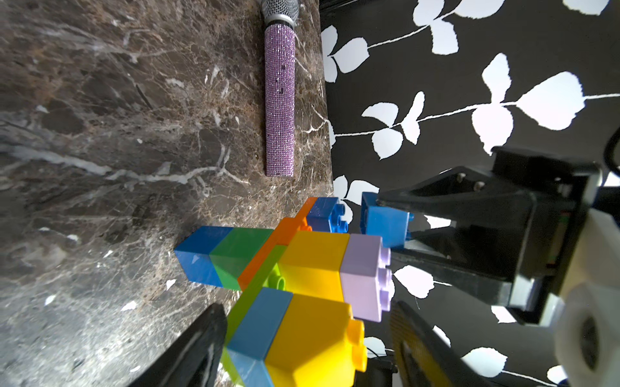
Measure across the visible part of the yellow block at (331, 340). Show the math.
Physical size ≈ 3.5 cm
Opposite edges: (273, 340), (363, 340)
Size in the image = 363 - 273 = 90 px
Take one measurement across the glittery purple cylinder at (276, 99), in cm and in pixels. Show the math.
Physical size ≈ 3.7 cm
Opposite edges: (265, 99), (294, 99)
Size in the image = 294 - 265 = 29 px
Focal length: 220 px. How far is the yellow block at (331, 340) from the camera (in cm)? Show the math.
Depth = focal length · physical size / size in the image = 220 · 3.5 / 90 = 8.6 cm
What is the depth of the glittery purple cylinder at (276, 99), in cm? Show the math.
Depth = focal length · physical size / size in the image = 220 · 3.7 / 29 = 28.1 cm
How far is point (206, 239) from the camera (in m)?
0.176
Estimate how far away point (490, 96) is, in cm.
49.5
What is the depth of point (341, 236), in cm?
13.1
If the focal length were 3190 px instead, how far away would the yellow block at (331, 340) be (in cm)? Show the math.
Depth = focal length · physical size / size in the image = 3190 · 3.5 / 90 = 124.1 cm
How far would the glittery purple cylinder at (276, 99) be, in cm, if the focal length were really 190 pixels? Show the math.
Depth = focal length · physical size / size in the image = 190 · 3.7 / 29 = 24.2 cm
